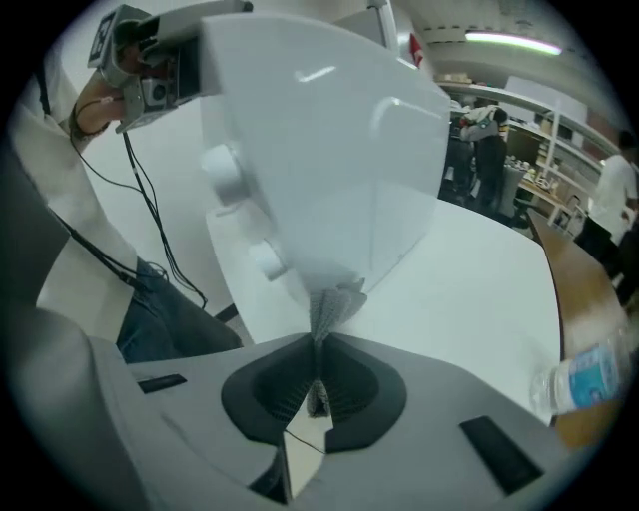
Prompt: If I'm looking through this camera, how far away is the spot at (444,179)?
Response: 60.5in.

